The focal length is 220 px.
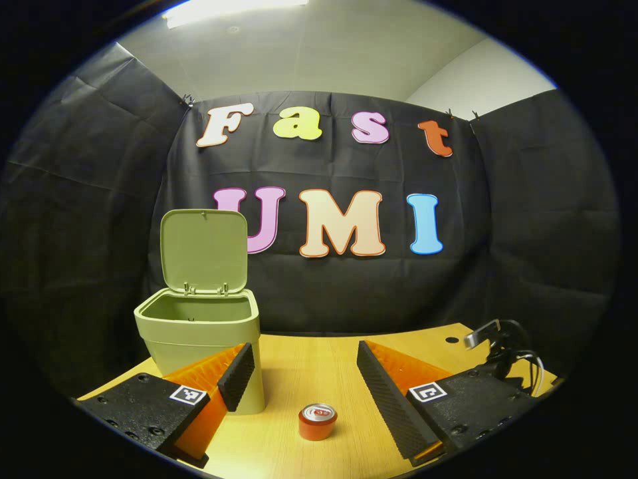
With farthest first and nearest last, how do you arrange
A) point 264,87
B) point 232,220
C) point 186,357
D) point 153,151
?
1. point 264,87
2. point 153,151
3. point 232,220
4. point 186,357

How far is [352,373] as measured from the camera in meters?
0.445

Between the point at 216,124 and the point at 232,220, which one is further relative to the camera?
the point at 216,124

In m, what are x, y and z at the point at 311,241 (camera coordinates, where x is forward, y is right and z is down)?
(0.794, -0.029, 0.010)

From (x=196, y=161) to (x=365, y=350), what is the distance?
1033 mm

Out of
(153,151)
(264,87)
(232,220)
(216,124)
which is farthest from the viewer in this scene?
(264,87)

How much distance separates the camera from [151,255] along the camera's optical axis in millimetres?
754

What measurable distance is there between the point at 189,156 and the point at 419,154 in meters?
1.096

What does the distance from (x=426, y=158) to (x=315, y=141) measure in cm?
52.9

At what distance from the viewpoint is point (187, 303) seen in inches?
14.71

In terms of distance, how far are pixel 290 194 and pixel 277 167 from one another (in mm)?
148

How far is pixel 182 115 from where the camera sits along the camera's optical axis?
0.790 m

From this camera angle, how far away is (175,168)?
2.606ft

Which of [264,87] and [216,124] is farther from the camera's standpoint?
[264,87]

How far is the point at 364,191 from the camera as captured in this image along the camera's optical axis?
817mm

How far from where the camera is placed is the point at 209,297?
38.6 cm

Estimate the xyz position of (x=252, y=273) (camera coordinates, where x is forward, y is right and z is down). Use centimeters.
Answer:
(77.9, -25.6, 15.2)

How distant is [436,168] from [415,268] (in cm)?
53.7

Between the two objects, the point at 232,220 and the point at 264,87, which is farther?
the point at 264,87

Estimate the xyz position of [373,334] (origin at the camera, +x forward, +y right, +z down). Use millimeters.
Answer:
(802, 243, 461)

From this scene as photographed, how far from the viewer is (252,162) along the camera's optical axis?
2.650ft

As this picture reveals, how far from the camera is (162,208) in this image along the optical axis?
2.555 ft

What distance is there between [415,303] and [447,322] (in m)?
0.198
